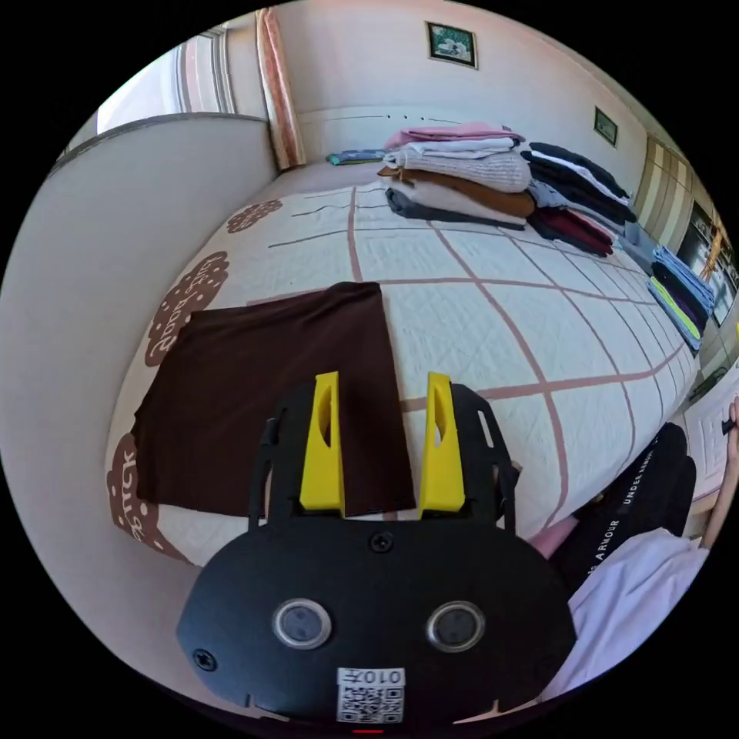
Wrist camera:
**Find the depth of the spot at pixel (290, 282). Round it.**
14 inches.

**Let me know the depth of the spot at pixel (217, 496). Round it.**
7 inches.

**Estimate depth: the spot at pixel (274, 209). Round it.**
24 inches.

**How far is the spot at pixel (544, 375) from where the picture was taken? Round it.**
9 inches.

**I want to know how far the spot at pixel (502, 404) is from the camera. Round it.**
8 inches.

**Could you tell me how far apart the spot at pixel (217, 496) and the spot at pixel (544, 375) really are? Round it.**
16 inches.

